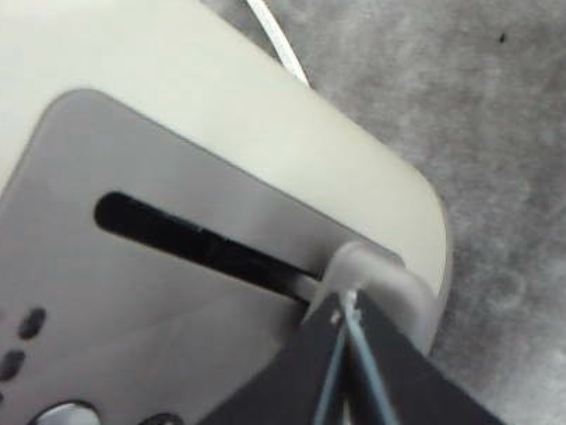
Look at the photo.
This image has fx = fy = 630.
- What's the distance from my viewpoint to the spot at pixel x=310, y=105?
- 15.7 centimetres
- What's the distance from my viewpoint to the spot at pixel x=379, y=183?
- 17.1 centimetres
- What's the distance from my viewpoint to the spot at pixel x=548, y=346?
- 18.9 centimetres
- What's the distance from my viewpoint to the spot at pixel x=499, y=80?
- 23.2 centimetres
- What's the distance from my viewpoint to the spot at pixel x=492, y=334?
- 20.1 centimetres
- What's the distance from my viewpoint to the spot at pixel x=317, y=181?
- 14.8 centimetres
